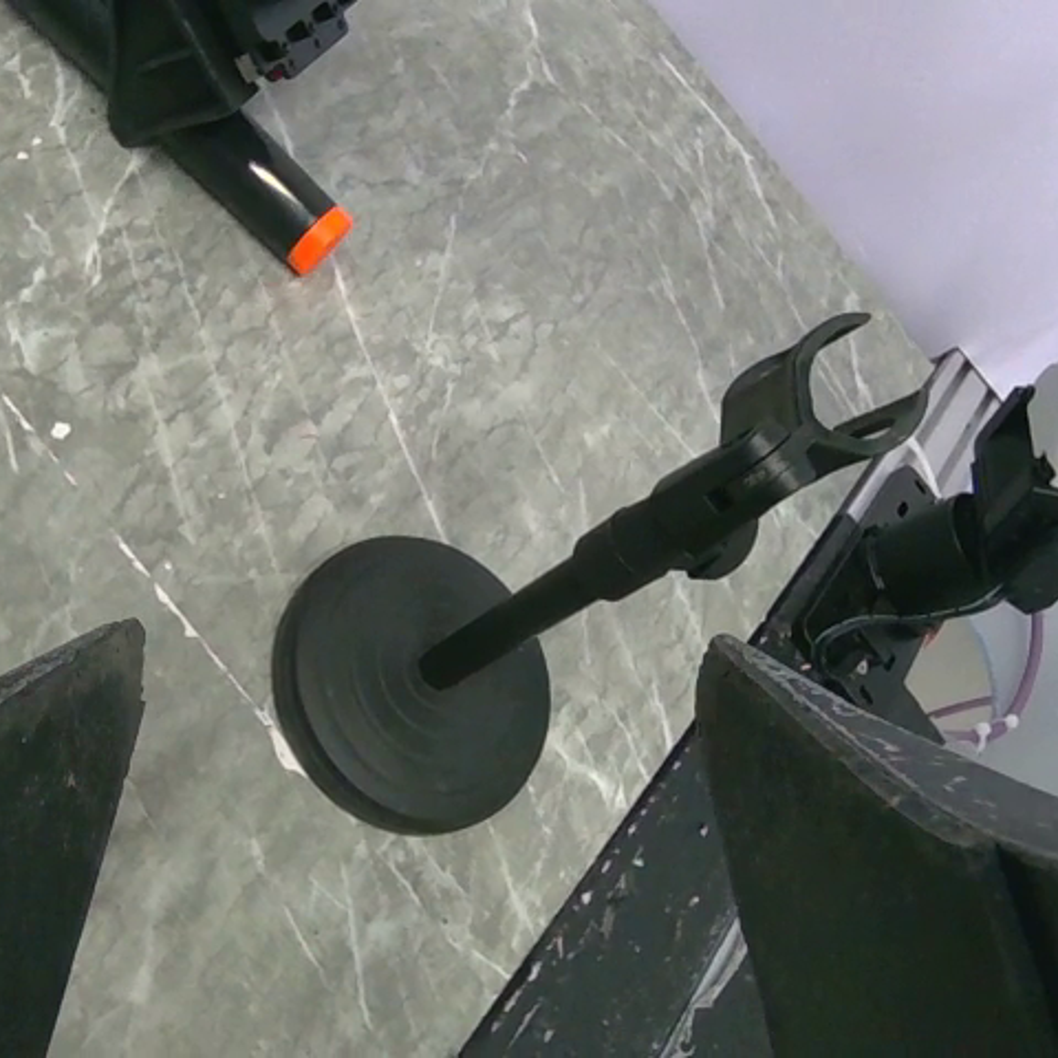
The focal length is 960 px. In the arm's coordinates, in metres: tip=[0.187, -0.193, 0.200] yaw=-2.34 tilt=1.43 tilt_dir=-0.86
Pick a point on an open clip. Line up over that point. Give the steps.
Open clip: at (805, 408)
Where the gripper would land: (118, 852)
Gap right in the picture ≈ 0.105 m
Gap up in the picture ≈ 0.085 m
Picture right, in the arm's axes = (cos(yaw), sin(yaw)) = (cos(-2.34), sin(-2.34)) = (-0.696, -0.718)
Picture up, in the arm's axes = (-sin(yaw), cos(yaw)) = (0.718, -0.696)
Move = gap right × picture right + gap up × picture up = 0.105 × (-0.696, -0.718) + 0.085 × (0.718, -0.696) = (-0.012, -0.135) m
Target = tip + move = (0.187, -0.193) + (-0.012, -0.135) = (0.175, -0.328) m
Distance to move = √((-0.012)² + (-0.135)²) = 0.136 m
Lined up before the move (within 0.02 m)? 0.136 ≥ 0.02, so no
